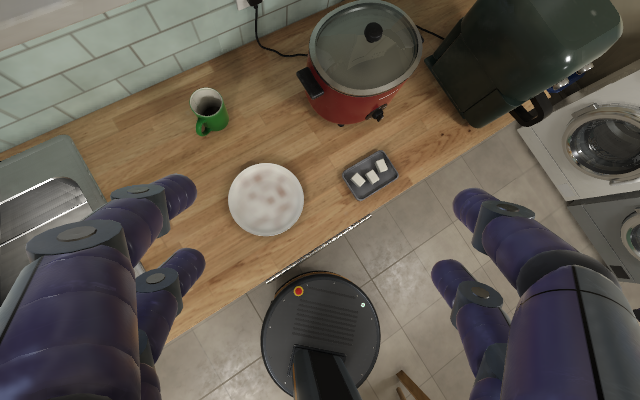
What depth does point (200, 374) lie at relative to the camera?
1.47m

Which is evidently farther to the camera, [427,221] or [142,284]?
[427,221]

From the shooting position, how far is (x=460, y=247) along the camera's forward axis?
1784 millimetres

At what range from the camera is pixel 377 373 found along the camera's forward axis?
1.59 meters

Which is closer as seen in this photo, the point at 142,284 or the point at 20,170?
the point at 142,284

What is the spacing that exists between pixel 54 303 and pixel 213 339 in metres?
1.72

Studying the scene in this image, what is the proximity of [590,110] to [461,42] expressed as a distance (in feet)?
4.39

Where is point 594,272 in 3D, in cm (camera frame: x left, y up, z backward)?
(-6.9, -1.8, -7.0)

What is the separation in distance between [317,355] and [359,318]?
10.44 inches

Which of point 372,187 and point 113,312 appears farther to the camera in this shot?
point 372,187

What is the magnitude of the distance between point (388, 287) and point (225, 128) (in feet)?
4.42

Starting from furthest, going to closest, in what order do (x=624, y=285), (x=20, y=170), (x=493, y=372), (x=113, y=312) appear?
(x=624, y=285) → (x=20, y=170) → (x=493, y=372) → (x=113, y=312)

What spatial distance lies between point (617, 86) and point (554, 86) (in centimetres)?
120.0

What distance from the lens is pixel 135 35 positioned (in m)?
0.61

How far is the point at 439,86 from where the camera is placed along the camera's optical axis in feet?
2.93

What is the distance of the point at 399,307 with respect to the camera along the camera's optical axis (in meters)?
1.67

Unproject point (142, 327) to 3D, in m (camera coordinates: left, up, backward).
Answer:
(0.067, -0.048, -0.105)

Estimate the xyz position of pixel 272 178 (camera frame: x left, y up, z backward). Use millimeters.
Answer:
(131, 59, -765)

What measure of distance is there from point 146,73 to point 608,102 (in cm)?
209.7

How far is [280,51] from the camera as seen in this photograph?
0.84 metres

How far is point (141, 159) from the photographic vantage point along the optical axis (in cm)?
73.3

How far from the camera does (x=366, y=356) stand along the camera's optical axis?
4.434ft

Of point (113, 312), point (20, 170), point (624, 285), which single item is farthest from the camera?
point (624, 285)
